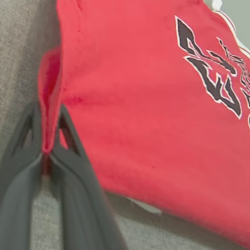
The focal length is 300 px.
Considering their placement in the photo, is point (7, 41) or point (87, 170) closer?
point (87, 170)

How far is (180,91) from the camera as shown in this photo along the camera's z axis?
0.229 metres

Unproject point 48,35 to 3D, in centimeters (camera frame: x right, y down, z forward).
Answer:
(-4.0, -4.9, 15.6)

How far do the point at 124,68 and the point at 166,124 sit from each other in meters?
0.044

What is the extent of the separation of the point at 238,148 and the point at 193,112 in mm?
55

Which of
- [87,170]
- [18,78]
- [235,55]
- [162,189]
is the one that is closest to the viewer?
[87,170]

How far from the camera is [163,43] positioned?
0.821ft

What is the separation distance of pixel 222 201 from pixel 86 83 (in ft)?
0.365

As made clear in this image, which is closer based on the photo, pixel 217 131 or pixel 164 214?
pixel 164 214

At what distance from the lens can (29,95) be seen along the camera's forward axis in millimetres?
131

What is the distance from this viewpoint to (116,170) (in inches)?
5.60

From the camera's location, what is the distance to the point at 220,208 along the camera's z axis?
19.7cm

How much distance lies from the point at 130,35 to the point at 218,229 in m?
0.133

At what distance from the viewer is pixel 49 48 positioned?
15.2 cm

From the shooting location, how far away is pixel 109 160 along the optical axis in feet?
0.466

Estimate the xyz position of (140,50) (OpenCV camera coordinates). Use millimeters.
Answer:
(10, -51, 213)

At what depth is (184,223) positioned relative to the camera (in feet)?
0.623
